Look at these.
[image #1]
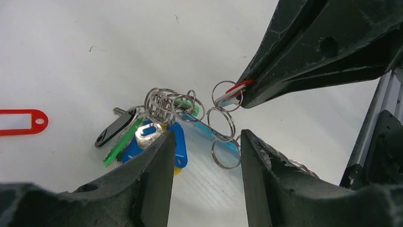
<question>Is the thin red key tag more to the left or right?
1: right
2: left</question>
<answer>2</answer>
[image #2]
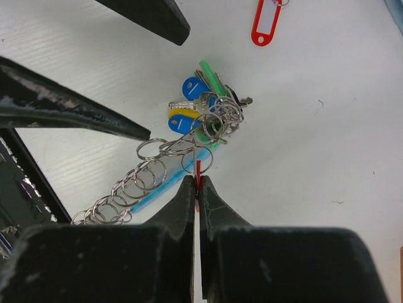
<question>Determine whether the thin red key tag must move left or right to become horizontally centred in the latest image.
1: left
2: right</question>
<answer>1</answer>
